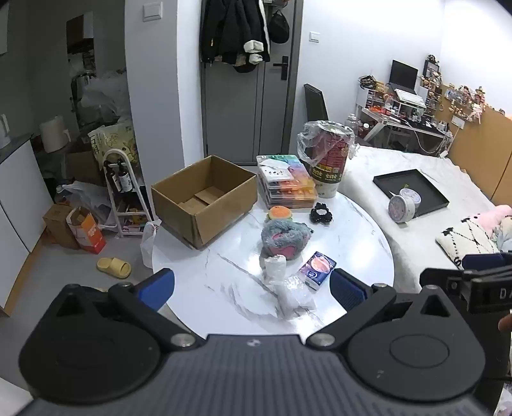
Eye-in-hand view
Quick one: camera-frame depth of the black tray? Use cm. Looks like 121.8 centimeters.
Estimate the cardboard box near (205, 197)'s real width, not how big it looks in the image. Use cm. Best guess: 22.3 centimeters.
